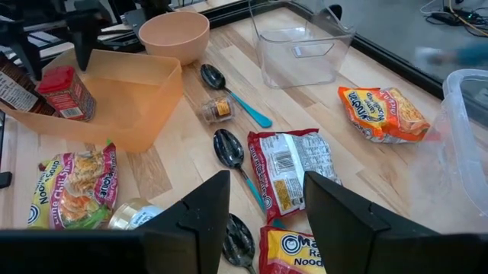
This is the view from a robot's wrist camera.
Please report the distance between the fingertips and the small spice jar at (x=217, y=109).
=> 12.6 inches
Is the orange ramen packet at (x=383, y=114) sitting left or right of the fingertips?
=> right
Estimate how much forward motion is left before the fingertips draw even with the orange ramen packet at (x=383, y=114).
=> 10.6 inches
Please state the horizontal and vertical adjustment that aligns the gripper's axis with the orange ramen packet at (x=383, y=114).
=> right by 7.9 inches and down by 1.7 inches
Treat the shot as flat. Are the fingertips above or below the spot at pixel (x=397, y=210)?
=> above
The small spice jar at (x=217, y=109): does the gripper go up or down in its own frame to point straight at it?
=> down
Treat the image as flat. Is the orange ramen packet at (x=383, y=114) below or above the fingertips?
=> above
